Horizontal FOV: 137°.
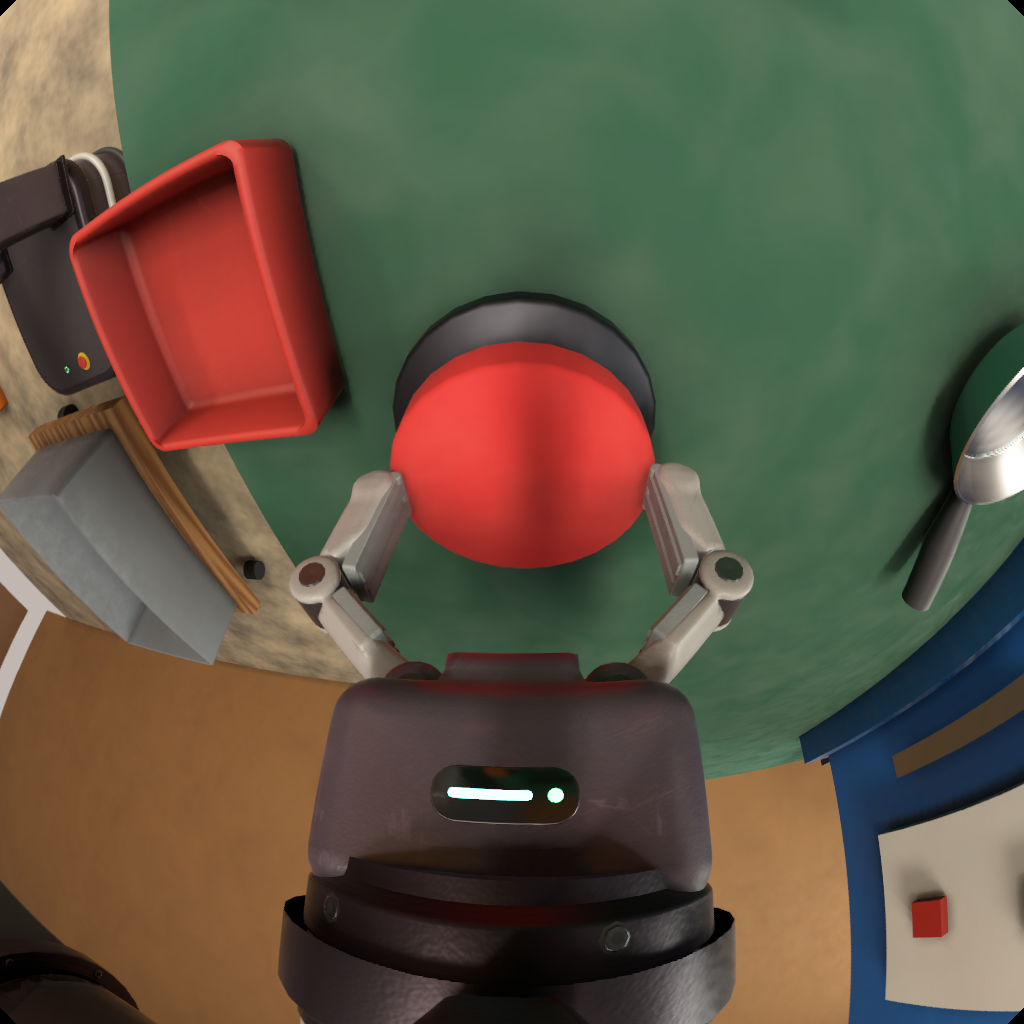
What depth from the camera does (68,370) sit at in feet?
1.997

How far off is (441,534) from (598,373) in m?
0.066

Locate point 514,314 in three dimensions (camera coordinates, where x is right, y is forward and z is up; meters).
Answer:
(0.001, 0.111, 0.055)

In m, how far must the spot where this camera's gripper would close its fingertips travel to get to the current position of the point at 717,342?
0.079

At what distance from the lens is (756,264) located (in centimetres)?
10.0

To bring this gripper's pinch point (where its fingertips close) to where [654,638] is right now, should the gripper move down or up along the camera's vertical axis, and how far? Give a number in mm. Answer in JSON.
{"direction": "down", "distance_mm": 33}

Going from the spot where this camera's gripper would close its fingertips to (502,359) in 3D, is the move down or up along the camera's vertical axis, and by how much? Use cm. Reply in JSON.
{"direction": "up", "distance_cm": 2.8}

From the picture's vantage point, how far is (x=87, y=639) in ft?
8.306

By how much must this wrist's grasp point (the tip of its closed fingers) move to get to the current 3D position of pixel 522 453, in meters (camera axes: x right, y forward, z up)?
(0.000, -0.014, 0.006)

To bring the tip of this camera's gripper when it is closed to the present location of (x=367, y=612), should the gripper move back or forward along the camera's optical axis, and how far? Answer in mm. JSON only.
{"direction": "back", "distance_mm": 35}

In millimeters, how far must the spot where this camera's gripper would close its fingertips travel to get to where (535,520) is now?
12

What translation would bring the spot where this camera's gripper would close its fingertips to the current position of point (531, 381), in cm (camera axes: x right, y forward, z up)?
(0.2, -2.5, 2.2)

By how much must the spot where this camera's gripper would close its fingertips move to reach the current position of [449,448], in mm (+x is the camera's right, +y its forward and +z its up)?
(-18, -14, 8)

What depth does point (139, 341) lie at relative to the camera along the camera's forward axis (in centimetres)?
10.5

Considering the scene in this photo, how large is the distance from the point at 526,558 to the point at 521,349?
0.065 m

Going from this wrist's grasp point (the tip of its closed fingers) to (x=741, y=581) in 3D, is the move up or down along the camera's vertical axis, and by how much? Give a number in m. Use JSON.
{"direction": "down", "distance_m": 0.023}

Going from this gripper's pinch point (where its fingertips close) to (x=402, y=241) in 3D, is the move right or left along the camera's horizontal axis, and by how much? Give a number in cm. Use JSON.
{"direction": "left", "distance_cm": 3.4}

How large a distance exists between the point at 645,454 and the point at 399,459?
0.065m

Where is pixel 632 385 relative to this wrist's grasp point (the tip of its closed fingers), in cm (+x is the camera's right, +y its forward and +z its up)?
(3.4, 0.5, 3.1)

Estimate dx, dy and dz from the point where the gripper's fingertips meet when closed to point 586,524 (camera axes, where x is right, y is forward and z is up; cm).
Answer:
(1.9, 0.4, -1.2)
